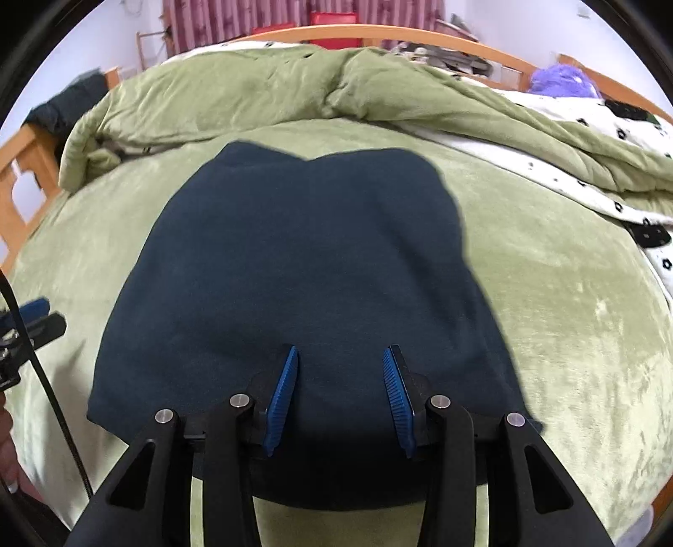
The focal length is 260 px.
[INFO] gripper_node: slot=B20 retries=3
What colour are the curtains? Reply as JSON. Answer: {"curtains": "purple"}
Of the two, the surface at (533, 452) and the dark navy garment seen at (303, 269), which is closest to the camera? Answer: surface at (533, 452)
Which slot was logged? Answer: Slot B20
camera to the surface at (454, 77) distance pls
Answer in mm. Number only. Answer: 390
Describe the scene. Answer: A bed with wooden rails is covered by a soft green blanket, and a dark piece of fabric is spread on it. Black gripper jaws with blue pads reach in from the bottom, and part of another gripper and a hand show at the left. Patterned curtains and something red are in the background.
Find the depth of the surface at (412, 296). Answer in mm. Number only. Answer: 145
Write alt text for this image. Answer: A dark navy cloth lies on a light green bedspread, with black gripper jaws in front of it.
